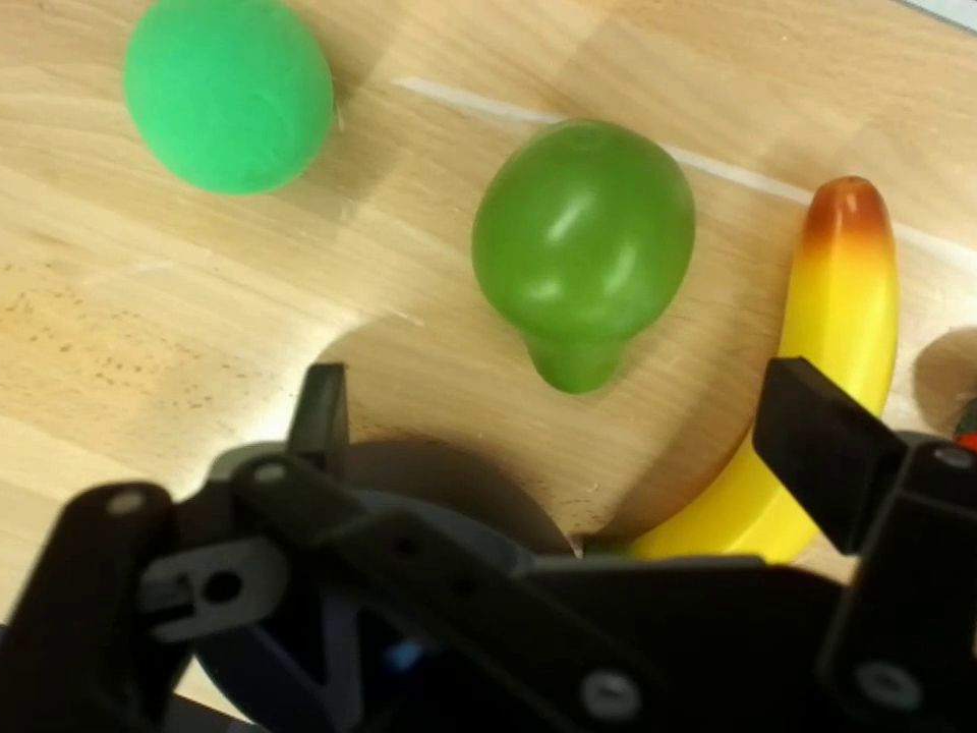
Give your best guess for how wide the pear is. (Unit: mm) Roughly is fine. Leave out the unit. 61
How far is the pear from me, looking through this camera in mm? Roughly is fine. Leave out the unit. 196
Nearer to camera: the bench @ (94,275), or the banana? banana
